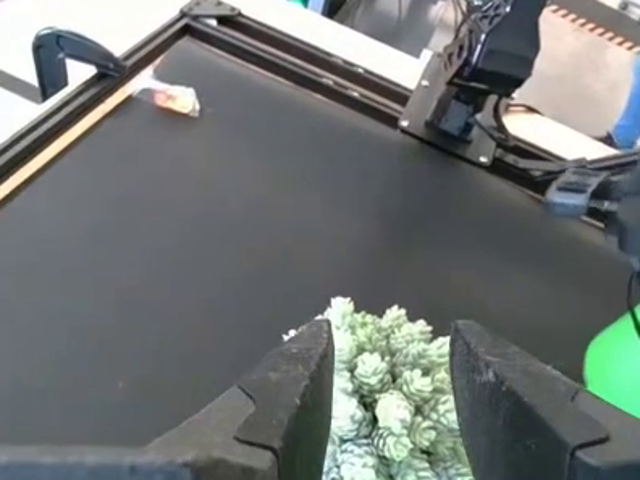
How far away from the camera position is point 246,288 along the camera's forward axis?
0.48 meters

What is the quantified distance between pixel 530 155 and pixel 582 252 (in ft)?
0.50

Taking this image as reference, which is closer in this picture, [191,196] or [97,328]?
[97,328]

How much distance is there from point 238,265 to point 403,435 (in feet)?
0.84

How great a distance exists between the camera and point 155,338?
1.419 ft

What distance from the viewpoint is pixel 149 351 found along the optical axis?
1.393 feet

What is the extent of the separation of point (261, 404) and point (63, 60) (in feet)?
2.13

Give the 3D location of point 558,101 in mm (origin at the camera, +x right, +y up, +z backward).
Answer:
(1139, 665, -2448)

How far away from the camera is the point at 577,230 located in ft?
2.07

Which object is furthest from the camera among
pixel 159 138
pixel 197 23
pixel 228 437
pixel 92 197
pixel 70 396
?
pixel 197 23

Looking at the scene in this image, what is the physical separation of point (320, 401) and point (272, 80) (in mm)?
639

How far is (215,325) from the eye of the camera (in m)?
0.45

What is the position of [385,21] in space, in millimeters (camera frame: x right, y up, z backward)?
(273, 904, -2177)

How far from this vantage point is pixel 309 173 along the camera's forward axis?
0.59 meters

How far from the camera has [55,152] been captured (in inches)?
20.83

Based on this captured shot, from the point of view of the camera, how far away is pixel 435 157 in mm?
652

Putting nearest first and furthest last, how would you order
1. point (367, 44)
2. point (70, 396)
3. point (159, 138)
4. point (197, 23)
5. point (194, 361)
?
point (70, 396) → point (194, 361) → point (159, 138) → point (197, 23) → point (367, 44)

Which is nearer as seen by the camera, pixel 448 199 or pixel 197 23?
pixel 448 199

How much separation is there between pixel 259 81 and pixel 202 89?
2.92 inches

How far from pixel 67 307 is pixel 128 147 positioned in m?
0.19

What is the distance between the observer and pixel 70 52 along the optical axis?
58.6cm

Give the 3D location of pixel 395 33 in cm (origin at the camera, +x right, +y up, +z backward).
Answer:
(30.8, 84.3, -213.9)

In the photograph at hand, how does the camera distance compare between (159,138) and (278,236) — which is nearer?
(278,236)
